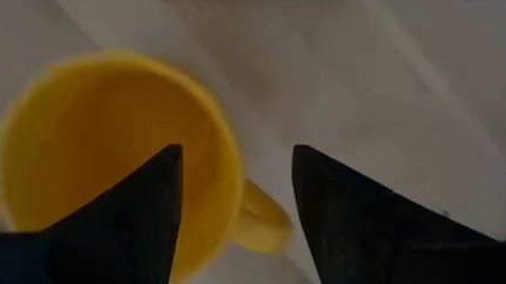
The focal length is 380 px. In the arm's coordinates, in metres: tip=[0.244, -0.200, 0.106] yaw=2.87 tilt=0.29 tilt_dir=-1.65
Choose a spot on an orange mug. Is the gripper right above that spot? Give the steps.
Orange mug: pixel (109, 160)
Spot straight below the gripper: (239, 118)
Error right in the image: about -0.071 m
Error up in the image: about -0.021 m
Image right, in the arm's axes = (cos(yaw), sin(yaw)) = (cos(2.87), sin(2.87)) = (-0.963, 0.268)
Image up, in the arm's axes = (-sin(yaw), cos(yaw)) = (-0.268, -0.963)
Move = error right * image right + error up * image up = -0.071 * (-0.963, 0.268) + (-0.021) * (-0.268, -0.963) = (0.074, 0.001) m
Goal = tip + move = (0.244, -0.200) + (0.074, 0.001) = (0.318, -0.199) m
Length of the move = sqrt(0.074^2 + 0.001^2) = 0.074 m
Lined up (within 0.02 m)? 0.074 >= 0.02, so no
